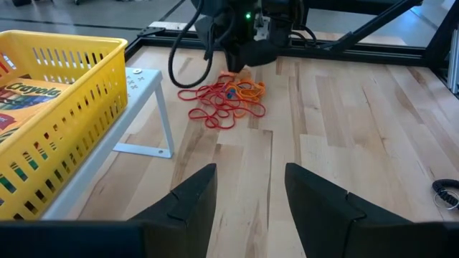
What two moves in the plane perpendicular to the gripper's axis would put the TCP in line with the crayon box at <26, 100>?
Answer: 15.2 centimeters to the left; 2.1 centimeters up
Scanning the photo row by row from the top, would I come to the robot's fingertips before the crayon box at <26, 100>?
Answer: no
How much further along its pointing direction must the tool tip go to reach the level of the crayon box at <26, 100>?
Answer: 5.9 centimeters
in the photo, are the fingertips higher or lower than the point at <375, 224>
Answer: higher
